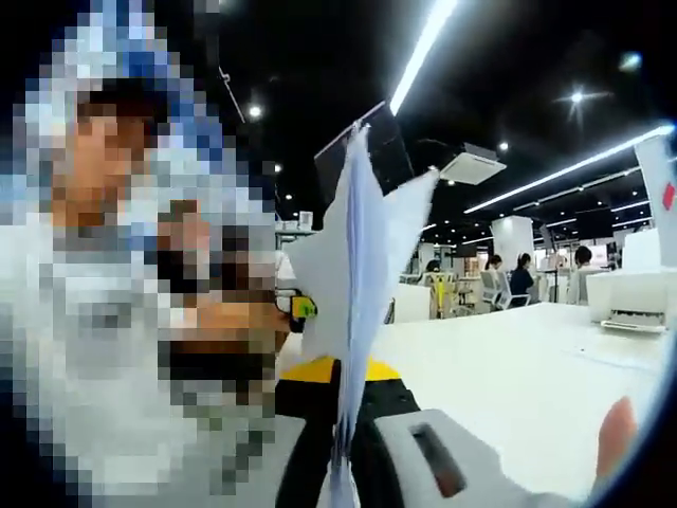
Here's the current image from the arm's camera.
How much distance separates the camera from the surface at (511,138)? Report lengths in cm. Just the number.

225.2

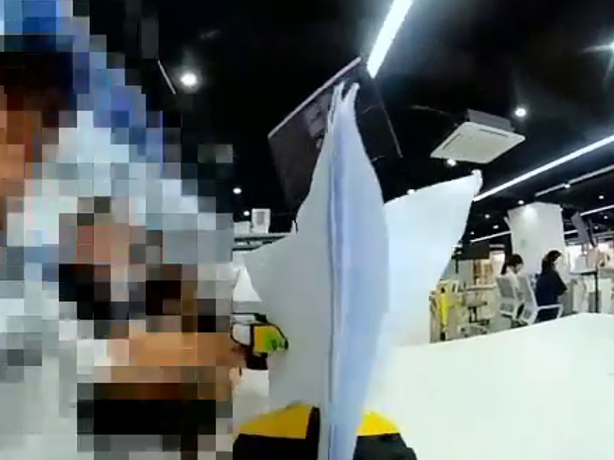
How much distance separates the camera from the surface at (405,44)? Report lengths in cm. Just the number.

216.3

